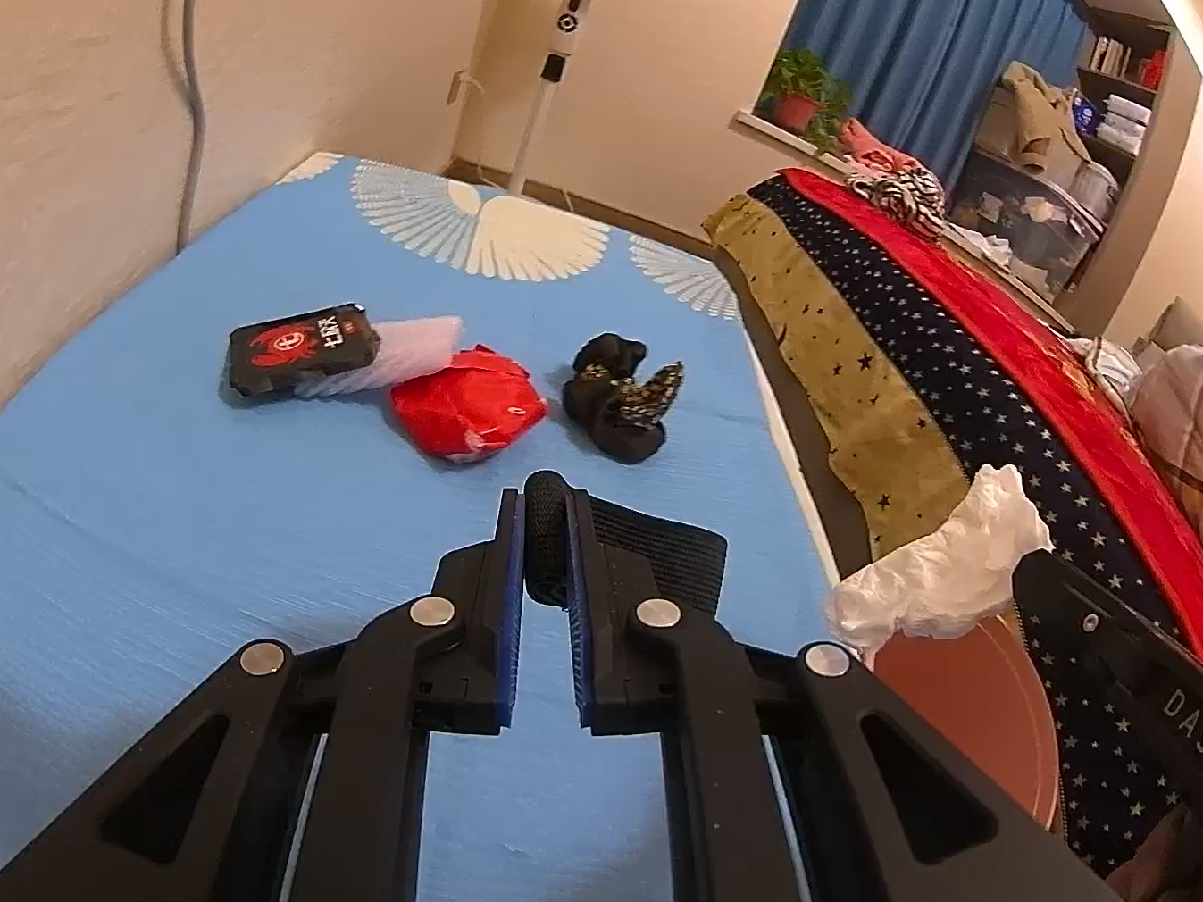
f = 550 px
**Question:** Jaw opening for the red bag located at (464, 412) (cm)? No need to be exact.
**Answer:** 7 cm

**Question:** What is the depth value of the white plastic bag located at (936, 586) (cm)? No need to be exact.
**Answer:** 15 cm

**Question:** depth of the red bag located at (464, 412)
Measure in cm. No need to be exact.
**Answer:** 27 cm

